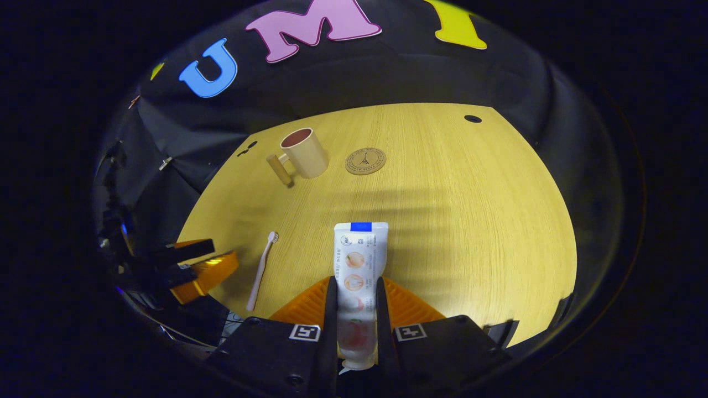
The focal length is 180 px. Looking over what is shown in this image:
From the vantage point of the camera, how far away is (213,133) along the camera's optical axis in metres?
0.661

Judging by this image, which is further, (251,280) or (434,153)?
(434,153)

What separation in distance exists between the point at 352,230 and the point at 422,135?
0.366m

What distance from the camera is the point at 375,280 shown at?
0.389ft

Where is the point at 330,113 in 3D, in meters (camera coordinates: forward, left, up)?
(0.604, 0.094, 0.397)

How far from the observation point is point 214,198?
51.5cm

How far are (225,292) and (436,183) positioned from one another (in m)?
0.488

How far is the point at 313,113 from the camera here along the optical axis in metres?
0.606

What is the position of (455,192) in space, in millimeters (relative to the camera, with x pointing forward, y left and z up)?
(264, -168, 23)

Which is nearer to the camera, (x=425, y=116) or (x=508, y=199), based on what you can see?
(x=508, y=199)

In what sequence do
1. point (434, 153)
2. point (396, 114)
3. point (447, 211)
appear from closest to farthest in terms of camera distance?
point (447, 211) → point (434, 153) → point (396, 114)

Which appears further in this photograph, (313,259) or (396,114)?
(396,114)

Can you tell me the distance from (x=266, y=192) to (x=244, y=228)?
119mm

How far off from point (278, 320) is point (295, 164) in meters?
0.346

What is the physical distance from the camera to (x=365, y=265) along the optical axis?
0.122 meters

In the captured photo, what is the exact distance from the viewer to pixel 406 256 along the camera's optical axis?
22.9 cm

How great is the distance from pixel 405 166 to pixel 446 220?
0.148 meters

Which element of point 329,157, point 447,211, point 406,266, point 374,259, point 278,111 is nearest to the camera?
point 374,259

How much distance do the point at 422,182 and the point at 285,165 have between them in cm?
36.3

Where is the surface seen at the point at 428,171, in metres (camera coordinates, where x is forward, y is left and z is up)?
(0.307, -0.138, 0.070)

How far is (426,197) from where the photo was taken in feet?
0.902

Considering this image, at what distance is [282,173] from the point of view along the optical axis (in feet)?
1.122

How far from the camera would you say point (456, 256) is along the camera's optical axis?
0.674 feet
